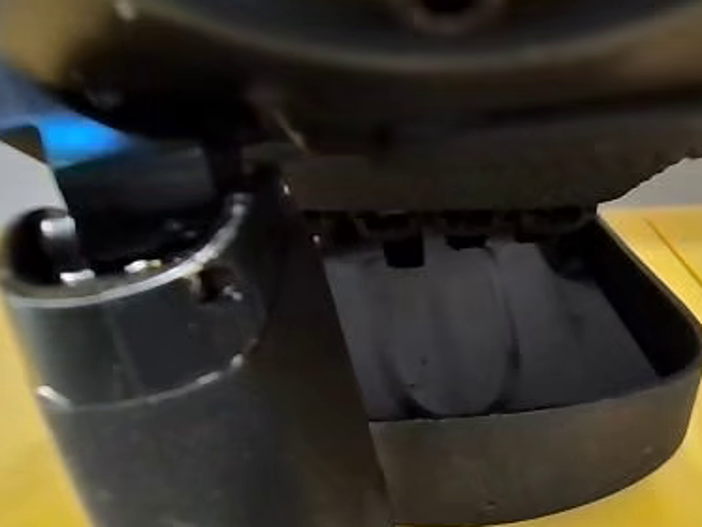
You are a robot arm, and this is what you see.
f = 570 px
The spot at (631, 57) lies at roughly 2 in from the camera.
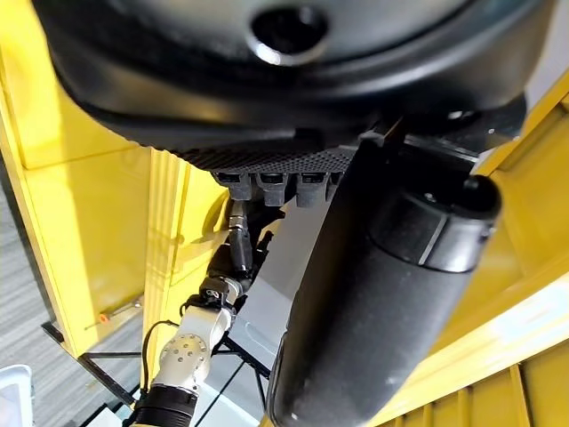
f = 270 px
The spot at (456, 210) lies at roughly 2 in from the camera.
